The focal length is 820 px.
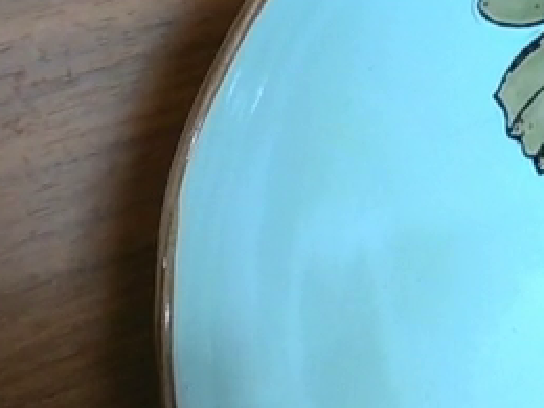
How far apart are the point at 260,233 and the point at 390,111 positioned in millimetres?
41

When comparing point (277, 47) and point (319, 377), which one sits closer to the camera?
point (277, 47)

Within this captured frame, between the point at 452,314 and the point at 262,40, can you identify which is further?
the point at 452,314

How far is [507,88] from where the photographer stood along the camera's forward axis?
201mm

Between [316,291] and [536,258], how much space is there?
0.210 feet

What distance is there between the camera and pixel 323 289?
0.595ft

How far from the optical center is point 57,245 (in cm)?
16.1

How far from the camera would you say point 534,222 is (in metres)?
0.210

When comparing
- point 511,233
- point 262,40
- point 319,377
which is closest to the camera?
point 262,40

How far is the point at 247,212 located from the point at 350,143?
3.0cm

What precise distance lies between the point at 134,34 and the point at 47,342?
6.4 cm

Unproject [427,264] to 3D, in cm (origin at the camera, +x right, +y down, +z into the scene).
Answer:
(3.6, 1.5, 19.6)

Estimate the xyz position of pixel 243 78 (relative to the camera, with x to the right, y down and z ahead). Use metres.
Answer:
(-0.006, -0.023, 0.154)

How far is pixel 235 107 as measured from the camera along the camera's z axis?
155mm

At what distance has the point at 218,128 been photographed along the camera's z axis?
15.2 centimetres

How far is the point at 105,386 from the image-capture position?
0.168 metres

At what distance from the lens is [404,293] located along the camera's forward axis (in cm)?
19.3

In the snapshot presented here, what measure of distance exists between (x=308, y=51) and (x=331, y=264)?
4.6 centimetres

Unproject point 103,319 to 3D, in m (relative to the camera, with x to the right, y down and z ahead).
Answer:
(-0.035, 0.024, 0.167)

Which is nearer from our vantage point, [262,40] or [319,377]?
[262,40]

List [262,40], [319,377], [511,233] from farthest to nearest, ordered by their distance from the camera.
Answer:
[511,233] > [319,377] > [262,40]

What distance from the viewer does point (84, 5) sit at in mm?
161
